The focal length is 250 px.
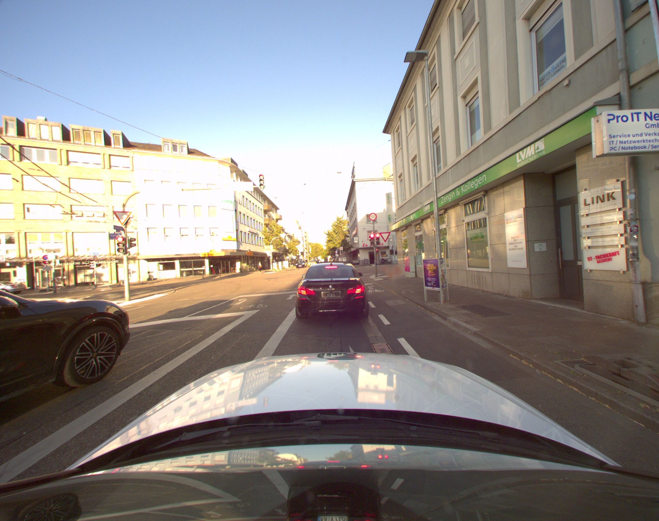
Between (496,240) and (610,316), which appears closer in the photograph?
(610,316)

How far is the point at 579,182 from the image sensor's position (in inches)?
196

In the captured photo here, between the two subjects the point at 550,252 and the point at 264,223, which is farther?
the point at 264,223

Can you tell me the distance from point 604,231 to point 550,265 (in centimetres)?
203

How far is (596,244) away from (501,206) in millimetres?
2842

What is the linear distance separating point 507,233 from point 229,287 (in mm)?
14975

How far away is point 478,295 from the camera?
25.2ft

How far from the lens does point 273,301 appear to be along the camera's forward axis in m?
9.47

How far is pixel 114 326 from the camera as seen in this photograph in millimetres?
3698

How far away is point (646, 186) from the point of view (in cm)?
395

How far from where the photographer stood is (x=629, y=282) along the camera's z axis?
4110 millimetres

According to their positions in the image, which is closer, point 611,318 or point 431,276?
point 611,318

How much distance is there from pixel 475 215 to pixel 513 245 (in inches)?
82.1

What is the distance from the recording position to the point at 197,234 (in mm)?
34058

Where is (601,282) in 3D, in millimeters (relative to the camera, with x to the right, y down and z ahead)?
(5066, 432, 4677)

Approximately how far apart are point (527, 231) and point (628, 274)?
249cm

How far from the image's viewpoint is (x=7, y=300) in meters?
2.47

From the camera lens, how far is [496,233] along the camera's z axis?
7.59m

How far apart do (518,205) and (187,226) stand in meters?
36.7

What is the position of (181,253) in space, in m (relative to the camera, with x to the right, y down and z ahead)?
(-20.47, -0.74, 33.02)

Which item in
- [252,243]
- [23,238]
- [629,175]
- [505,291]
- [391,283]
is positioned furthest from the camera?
[252,243]

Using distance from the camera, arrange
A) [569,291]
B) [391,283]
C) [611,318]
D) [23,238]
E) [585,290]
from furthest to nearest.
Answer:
[23,238] → [391,283] → [569,291] → [585,290] → [611,318]

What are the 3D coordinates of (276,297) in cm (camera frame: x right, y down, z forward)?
(-246, 161, 1052)
